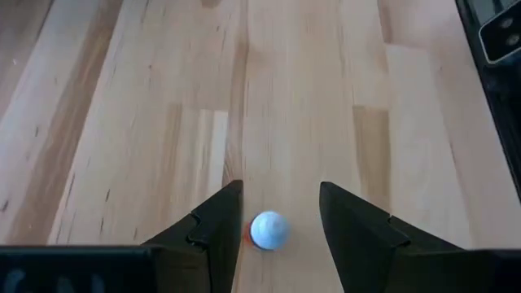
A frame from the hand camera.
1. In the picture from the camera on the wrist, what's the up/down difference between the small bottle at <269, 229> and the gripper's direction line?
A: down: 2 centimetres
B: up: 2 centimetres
A
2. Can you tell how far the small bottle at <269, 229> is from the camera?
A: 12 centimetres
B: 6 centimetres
A
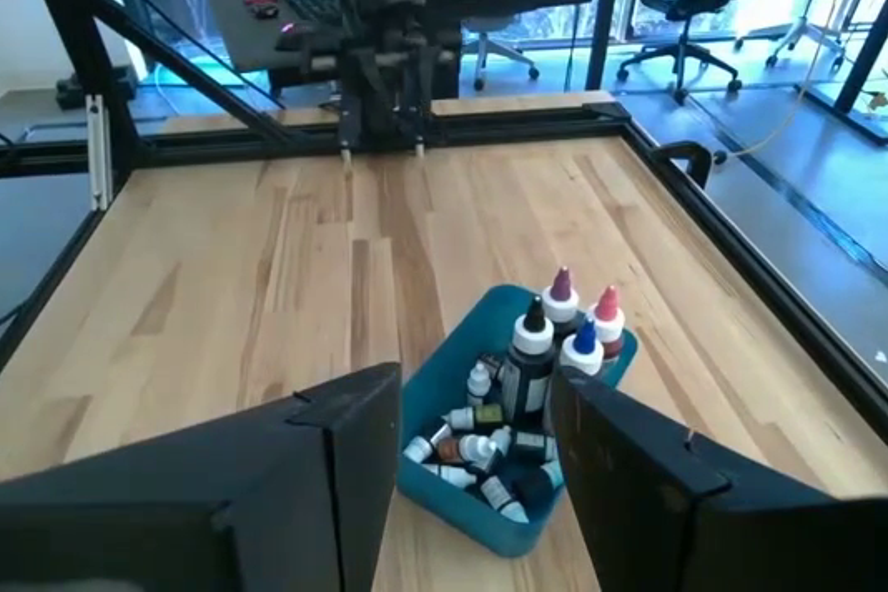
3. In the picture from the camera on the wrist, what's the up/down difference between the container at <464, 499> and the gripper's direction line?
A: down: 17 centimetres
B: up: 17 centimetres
A
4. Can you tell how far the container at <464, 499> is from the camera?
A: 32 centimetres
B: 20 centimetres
A
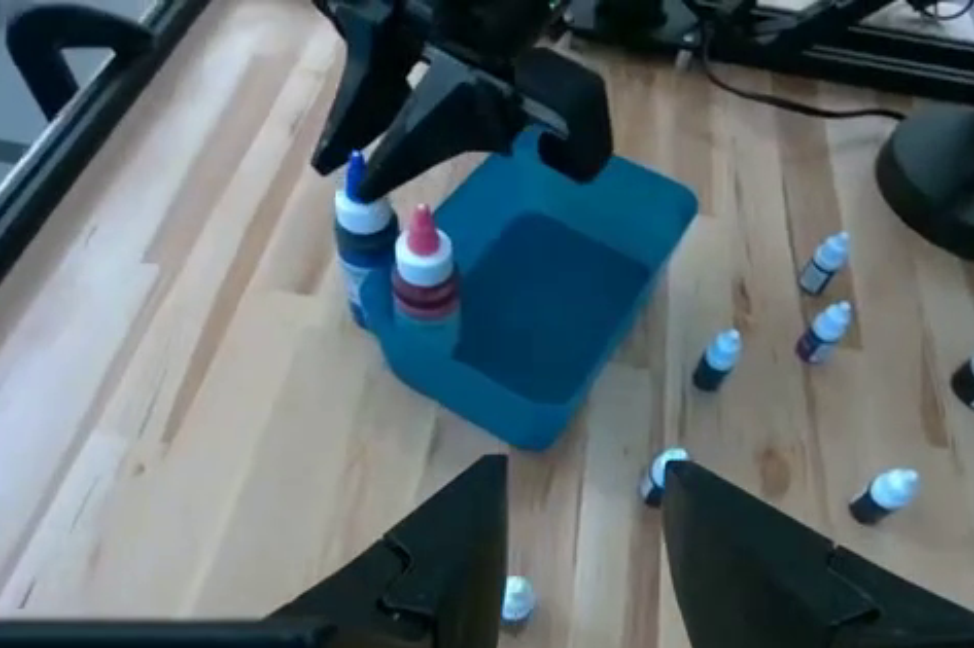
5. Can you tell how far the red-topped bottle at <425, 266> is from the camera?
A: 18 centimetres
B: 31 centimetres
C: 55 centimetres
B
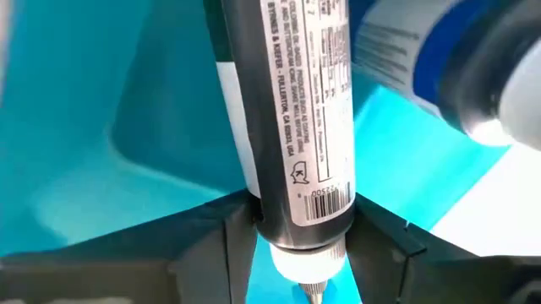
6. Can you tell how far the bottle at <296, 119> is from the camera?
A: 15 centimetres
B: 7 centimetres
B
